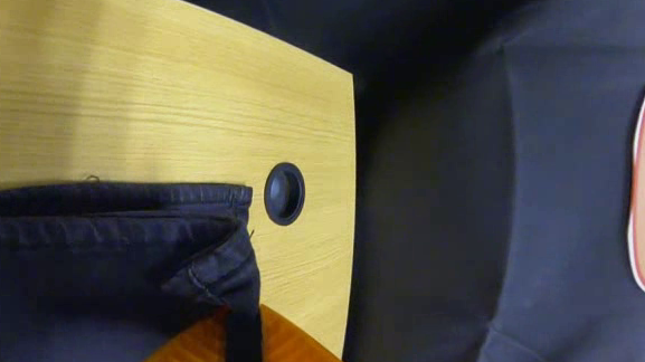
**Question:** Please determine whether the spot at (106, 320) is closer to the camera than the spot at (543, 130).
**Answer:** yep

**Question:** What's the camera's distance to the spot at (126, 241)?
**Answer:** 147 mm

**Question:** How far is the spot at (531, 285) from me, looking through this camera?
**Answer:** 310 mm

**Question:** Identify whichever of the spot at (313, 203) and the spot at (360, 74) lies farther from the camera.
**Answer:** the spot at (360, 74)

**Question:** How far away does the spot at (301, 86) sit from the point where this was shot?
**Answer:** 318 mm

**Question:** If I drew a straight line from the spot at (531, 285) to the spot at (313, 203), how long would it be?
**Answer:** 250 mm

